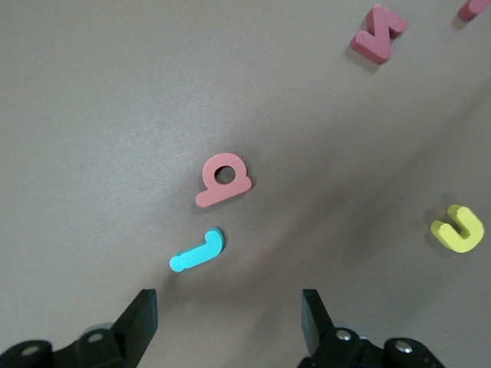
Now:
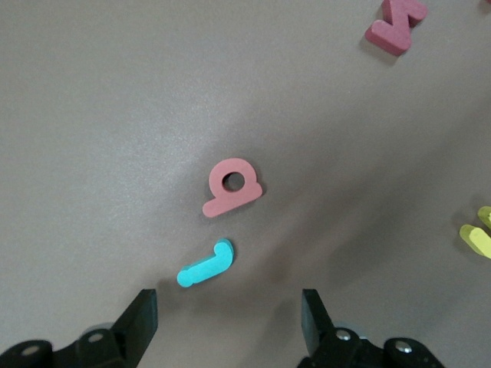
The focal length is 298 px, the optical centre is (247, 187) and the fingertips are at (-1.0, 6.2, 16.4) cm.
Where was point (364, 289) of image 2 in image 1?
[348, 282]
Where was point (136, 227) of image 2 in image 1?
[133, 215]
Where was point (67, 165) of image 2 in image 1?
[68, 154]
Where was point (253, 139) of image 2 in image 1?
[244, 136]
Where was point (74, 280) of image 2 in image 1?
[72, 263]
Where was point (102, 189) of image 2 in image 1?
[101, 178]
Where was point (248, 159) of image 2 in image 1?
[239, 154]
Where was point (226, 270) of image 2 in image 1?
[216, 257]
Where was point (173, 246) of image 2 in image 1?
[166, 233]
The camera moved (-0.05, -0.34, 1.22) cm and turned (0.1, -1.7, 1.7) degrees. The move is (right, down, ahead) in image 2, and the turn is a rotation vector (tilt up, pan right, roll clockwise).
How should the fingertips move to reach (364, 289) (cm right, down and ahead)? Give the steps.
Match in image 1: (348, 282)
Lens distortion: small
Corrected for the turn = (348, 282) rotated by (-0.1, 1.7, -1.7) degrees = (361, 280)
Disparity in y = 280 − 289 = -9 px, too small to triangulate
Depth by eye ≈ 16.5 cm
Right of the camera = (x − centre x) × depth / focal length = (364 − 247) × 16.5 / 298 = 6.5 cm
Down from the camera = (y − centre y) × depth / focal length = (289 − 187) × 16.5 / 298 = 5.6 cm
From the fingertips = (right, down, depth) − fingertips = (6.5, 5.6, 16.5) − (-1.0, 6.2, 16.4) = (7.5, -0.6, 0.1) cm
Between the fingers? no
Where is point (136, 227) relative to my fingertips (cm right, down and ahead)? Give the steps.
Match in image 1: (133, 215)
Lens distortion: small
Corrected for the turn = (133, 215) rotated by (-0.1, 1.7, -1.7) degrees = (144, 218)
Disparity in y = 218 − 227 = -9 px, too small to triangulate
Depth by eye ≈ 16.1 cm
Right of the camera = (x − centre x) × depth / focal length = (136 − 247) × 16.1 / 298 = -6.0 cm
Down from the camera = (y − centre y) × depth / focal length = (227 − 187) × 16.1 / 298 = 2.2 cm
From the fingertips = (right, down, depth) − fingertips = (-6.0, 2.2, 16.1) − (-1.0, 6.2, 16.4) = (-5.0, -4.0, -0.3) cm
Between the fingers? no
